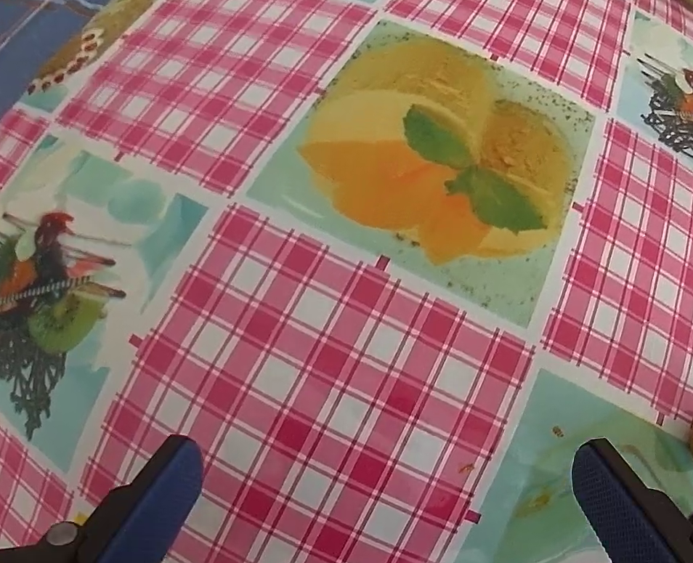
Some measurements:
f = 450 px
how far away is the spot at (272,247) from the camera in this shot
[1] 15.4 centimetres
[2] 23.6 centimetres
[1] 15.4 centimetres
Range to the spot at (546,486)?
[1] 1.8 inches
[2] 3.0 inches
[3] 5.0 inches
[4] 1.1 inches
[3] 5.0 inches
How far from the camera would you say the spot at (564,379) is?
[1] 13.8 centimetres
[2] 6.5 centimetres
[1] 13.8 centimetres
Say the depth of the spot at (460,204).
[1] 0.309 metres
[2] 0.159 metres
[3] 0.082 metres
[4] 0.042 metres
[2] 0.159 metres
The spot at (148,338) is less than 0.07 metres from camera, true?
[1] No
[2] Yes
[1] No
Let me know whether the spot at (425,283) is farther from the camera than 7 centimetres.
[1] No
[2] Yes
[2] Yes
